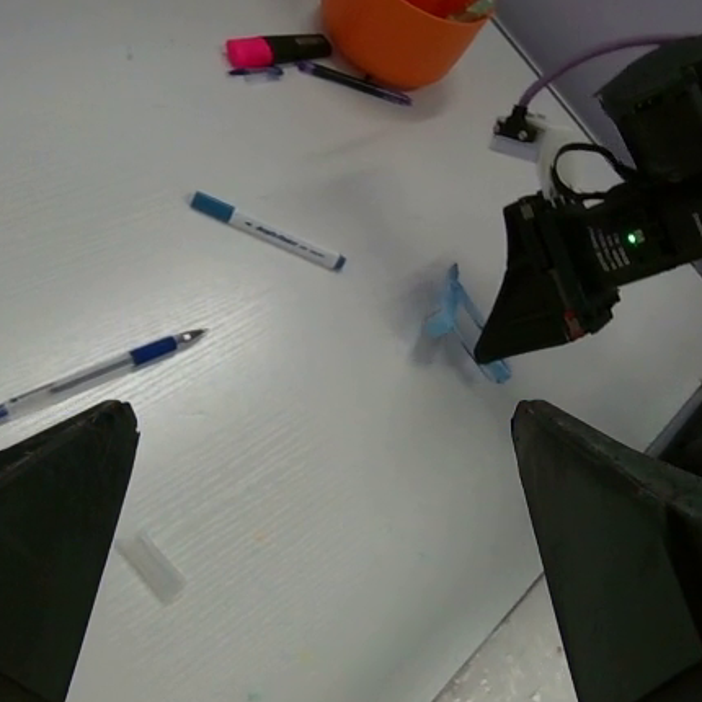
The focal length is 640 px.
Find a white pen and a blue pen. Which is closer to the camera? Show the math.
White pen: at (203, 203), depth ≈ 46.3 cm
Blue pen: at (43, 397), depth ≈ 36.6 cm
Compare the depths: 36.6 < 46.3
Closer to the camera: blue pen
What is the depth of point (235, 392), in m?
0.417
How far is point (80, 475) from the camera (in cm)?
12.1
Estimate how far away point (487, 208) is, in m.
0.603
